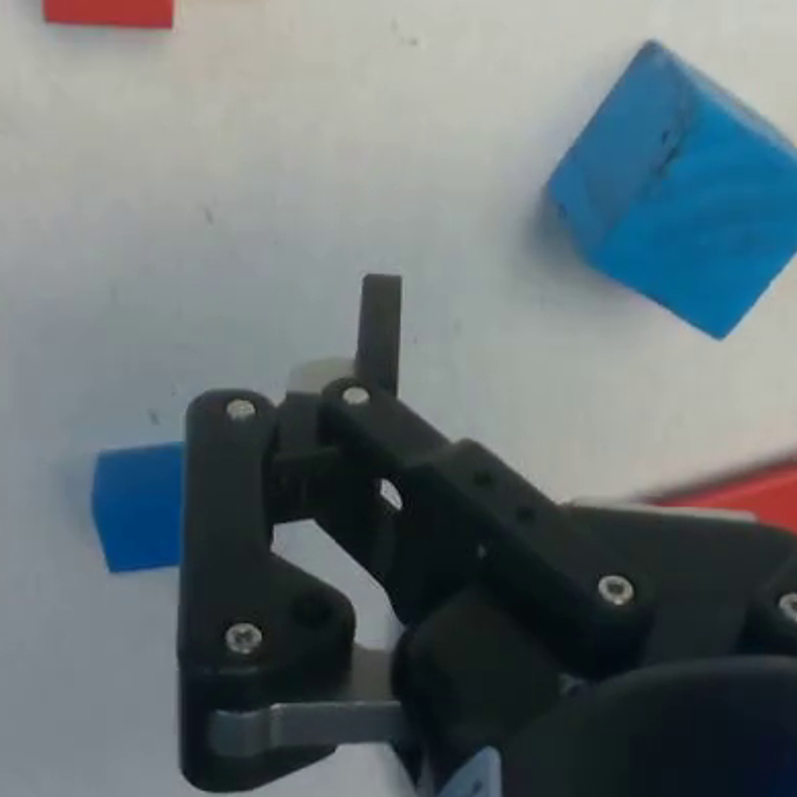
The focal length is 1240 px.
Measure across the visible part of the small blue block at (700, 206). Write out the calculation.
Real span ≈ 6.7 cm
Opposite edges: (588, 127), (783, 265)
Span in pixels = √((783 − 588)² + (265 − 127)²) = 239 px
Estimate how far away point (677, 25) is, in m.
0.341
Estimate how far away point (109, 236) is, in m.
0.354
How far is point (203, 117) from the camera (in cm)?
33.8
